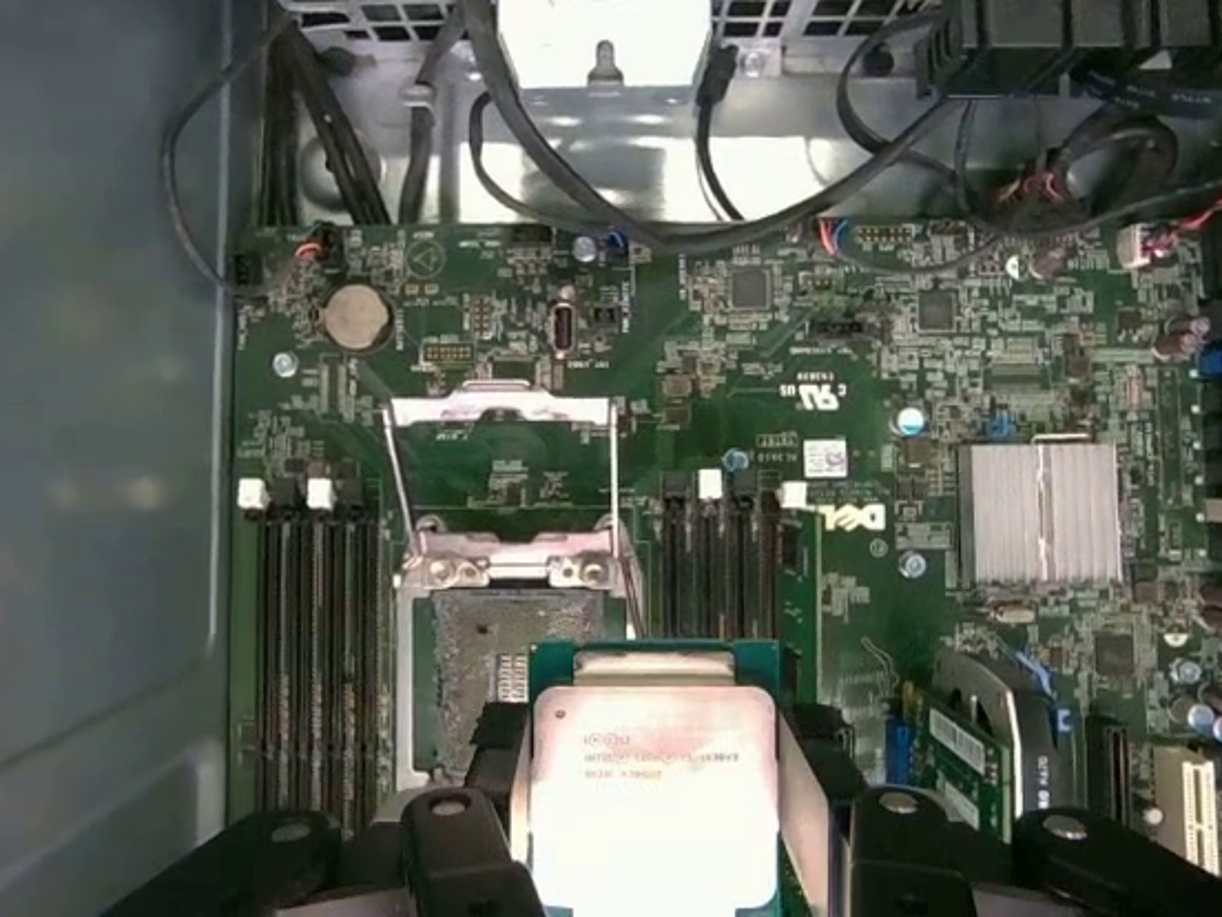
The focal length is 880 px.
Can I get the width of the silver heatsink?
around 5 centimetres
distance from the motherboard seen at column 891, row 468 to the silver heatsink seen at column 1039, row 501?
around 4 centimetres
